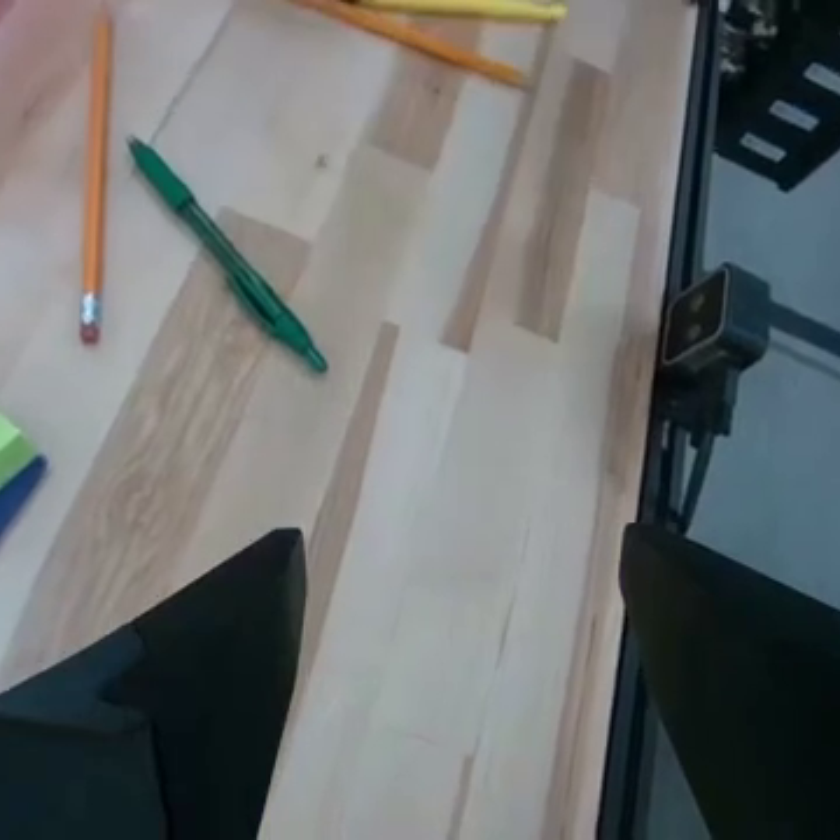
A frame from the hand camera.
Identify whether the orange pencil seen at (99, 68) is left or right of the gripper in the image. left
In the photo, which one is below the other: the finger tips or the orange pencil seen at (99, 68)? the finger tips
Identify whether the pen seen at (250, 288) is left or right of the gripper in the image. left
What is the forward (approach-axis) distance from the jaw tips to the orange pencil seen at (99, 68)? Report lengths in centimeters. 30.8 centimeters
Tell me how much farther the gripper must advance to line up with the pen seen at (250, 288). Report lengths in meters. 0.245 meters
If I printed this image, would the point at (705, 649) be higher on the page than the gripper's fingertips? no
